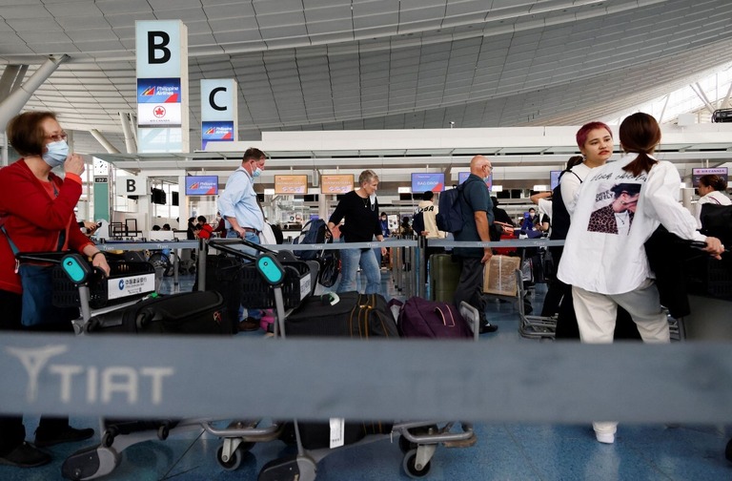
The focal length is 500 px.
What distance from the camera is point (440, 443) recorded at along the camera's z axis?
2.26 m

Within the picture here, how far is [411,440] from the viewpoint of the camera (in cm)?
202

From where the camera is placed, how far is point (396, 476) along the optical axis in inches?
81.4

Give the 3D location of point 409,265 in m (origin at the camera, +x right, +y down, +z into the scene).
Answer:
(0.61, 0.36, 7.06)

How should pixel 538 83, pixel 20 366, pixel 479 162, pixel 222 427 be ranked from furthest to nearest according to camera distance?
pixel 538 83 → pixel 479 162 → pixel 222 427 → pixel 20 366

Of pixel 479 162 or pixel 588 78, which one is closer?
pixel 479 162

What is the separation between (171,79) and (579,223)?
11.4 m

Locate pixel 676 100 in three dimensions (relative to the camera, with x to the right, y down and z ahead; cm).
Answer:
(3282, -1477, 5278)

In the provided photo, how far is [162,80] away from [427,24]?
41.2ft

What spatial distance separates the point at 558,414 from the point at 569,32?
26.8 m

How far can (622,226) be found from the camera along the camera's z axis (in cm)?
230

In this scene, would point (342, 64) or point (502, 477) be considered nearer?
point (502, 477)

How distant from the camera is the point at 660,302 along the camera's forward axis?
2350 mm

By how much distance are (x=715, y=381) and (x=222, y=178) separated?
58.1ft

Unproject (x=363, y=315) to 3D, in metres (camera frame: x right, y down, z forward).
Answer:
(-0.01, 0.31, 2.07)

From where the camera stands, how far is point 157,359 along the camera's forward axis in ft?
2.38

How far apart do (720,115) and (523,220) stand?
2775 centimetres

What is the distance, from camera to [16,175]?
83.1 inches

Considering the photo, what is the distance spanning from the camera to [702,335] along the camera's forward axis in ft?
7.97

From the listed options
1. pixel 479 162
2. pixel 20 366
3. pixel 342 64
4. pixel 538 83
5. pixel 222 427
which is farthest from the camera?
pixel 538 83

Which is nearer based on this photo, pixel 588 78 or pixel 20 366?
pixel 20 366

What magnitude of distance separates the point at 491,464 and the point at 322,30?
1978 cm

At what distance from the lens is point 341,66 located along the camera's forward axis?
2509 cm
